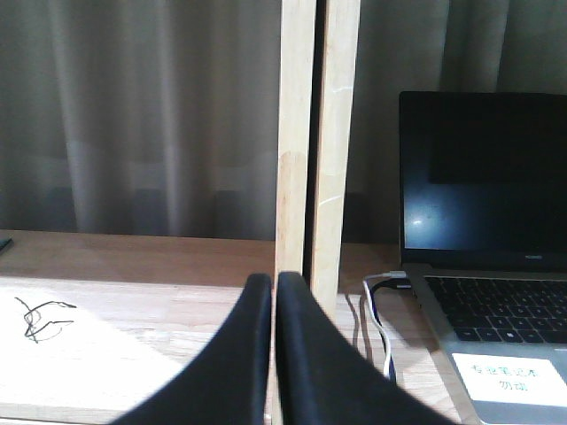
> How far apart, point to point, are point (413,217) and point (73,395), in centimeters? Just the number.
39.2
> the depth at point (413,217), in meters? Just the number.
0.523
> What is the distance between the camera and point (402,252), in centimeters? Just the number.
52.0
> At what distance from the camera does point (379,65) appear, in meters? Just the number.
0.600
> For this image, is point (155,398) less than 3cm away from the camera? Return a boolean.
False
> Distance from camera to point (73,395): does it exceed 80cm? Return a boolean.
False
